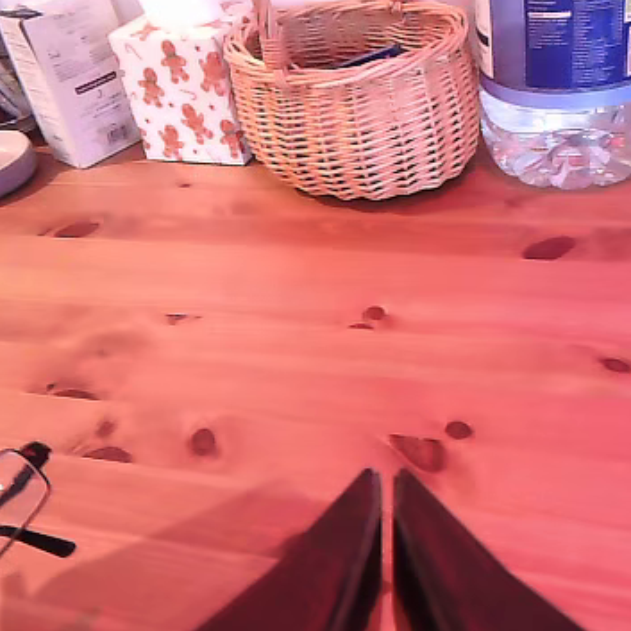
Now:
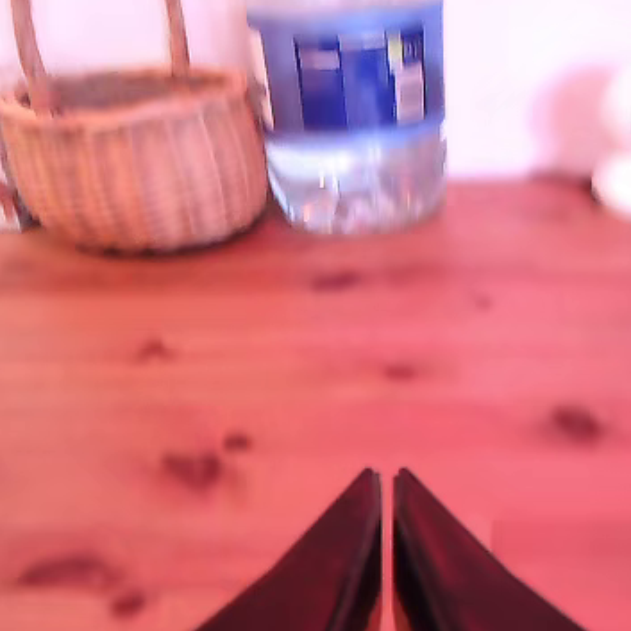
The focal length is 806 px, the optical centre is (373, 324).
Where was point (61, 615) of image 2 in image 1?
hidden
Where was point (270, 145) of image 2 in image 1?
[487, 93]
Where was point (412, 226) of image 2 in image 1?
[629, 179]
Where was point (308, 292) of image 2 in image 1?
[521, 258]
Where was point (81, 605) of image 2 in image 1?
hidden
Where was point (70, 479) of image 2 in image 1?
[313, 450]
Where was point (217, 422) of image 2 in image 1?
[439, 405]
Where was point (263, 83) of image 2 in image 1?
[486, 33]
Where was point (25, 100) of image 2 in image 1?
[257, 51]
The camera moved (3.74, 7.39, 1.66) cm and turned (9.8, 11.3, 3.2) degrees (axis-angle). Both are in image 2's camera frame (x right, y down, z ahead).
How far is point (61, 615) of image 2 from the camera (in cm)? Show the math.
In image 1: hidden, so can't triangulate
Estimated depth ~ 33.2 cm
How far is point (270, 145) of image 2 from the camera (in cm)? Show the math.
In image 1: (487, 93)
Lens distortion: small
Corrected for the turn = (487, 93) rotated by (-9.8, -11.3, -3.2) degrees = (317, 237)
Parallax in y = 237 - 145 = 92 px
Pixels from centre = 237 - 324 = -87 px
Depth = (focal length * move down - pixels from centre * move ahead) / parallax = (806 * 7.39 - (-87) * 1.66) / 92 = (5956.34 - (-144.42)) / 92 = 6100.76 / 92 = 66.3 cm
